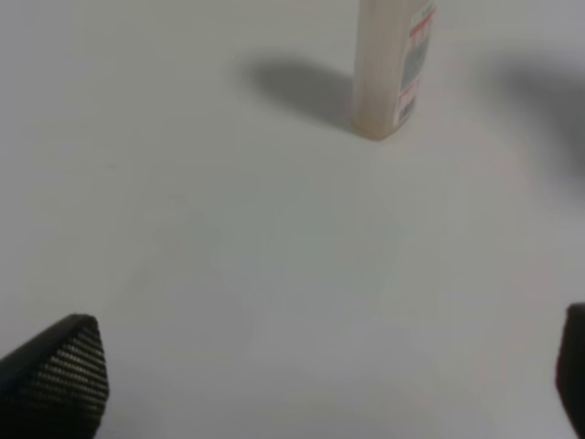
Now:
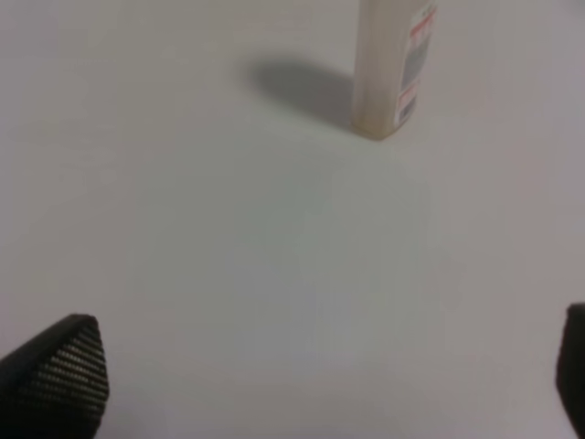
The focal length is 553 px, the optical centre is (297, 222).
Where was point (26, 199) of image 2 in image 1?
[25, 200]
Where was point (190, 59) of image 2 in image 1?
[190, 60]
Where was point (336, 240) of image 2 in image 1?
[336, 241]
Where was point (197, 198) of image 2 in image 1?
[197, 199]
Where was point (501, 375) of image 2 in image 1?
[500, 376]
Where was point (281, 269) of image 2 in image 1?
[280, 269]
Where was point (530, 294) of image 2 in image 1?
[530, 294]
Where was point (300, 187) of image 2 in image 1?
[299, 187]
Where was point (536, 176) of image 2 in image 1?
[536, 175]
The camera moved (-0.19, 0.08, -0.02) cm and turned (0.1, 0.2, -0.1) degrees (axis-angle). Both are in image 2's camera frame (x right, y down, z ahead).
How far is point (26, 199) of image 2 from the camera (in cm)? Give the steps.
In image 1: (25, 200)
Lens distortion: small
Corrected for the turn = (25, 200) rotated by (-0.1, -0.2, 0.1) degrees = (23, 200)
Parallax in x = 23 - 26 = -3 px, too small to triangulate
Depth by eye ≈ 40.1 cm
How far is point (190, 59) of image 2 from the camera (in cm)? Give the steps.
In image 1: (190, 60)
Lens distortion: small
Corrected for the turn = (190, 60) rotated by (-0.1, -0.2, 0.1) degrees = (188, 61)
Parallax in x = 188 - 190 = -2 px, too small to triangulate
Depth by eye ≈ 51.4 cm
